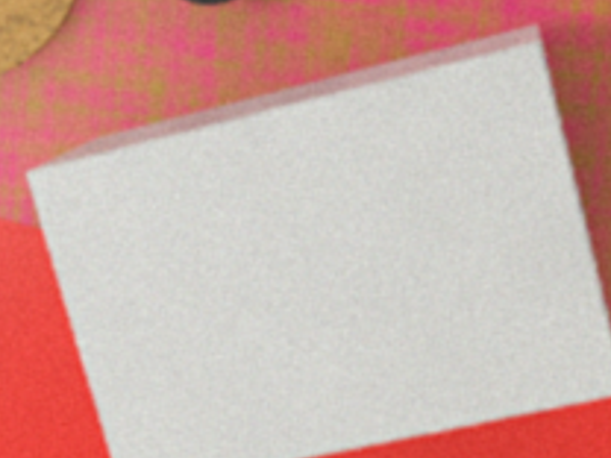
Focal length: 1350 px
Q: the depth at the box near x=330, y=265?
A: 13.1 inches
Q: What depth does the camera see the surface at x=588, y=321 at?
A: 12.9 inches
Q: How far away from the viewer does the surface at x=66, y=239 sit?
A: 13.5 inches
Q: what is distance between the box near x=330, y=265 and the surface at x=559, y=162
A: 2.4 inches
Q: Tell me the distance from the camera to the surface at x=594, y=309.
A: 12.8 inches
